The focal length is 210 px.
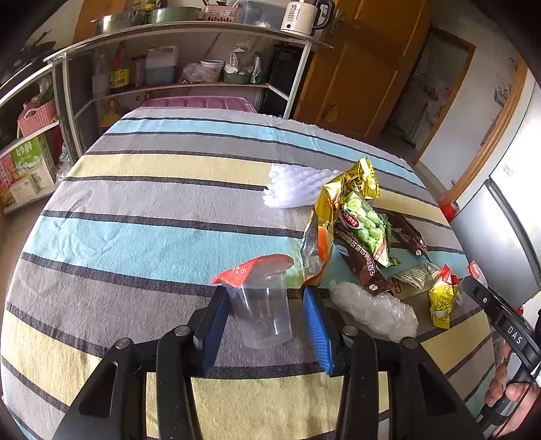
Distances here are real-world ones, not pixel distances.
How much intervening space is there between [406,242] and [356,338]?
0.582 feet

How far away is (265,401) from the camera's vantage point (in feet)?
0.299

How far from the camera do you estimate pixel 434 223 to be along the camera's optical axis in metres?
0.254

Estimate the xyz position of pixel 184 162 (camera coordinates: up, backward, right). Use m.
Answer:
(0.078, -0.198, -0.088)

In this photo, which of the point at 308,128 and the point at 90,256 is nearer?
the point at 90,256

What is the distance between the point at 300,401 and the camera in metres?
0.094

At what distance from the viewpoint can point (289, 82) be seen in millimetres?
866

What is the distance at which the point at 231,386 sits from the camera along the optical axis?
93 mm

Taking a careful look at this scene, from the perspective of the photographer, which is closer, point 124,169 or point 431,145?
point 124,169

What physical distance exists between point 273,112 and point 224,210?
113.5 cm

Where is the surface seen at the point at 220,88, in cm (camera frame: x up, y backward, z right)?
(80.2, -89.8, -26.0)

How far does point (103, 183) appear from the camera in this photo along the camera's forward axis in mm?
155

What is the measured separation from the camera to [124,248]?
12.6 centimetres

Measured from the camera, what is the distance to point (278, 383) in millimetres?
99

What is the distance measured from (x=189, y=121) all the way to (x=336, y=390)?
13.87 inches

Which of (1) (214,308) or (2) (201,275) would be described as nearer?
(1) (214,308)

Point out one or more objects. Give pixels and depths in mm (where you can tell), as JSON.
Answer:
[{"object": "striped tablecloth", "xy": [152, 217], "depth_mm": 148}, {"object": "clear plastic cup", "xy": [262, 313]}]

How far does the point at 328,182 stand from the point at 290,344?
11.9 cm
